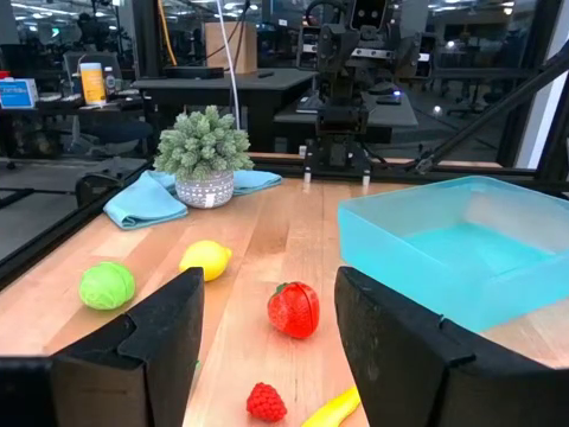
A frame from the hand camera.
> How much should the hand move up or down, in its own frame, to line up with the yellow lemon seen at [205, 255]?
down 12.0 centimeters
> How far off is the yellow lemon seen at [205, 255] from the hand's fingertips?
29.7 centimeters
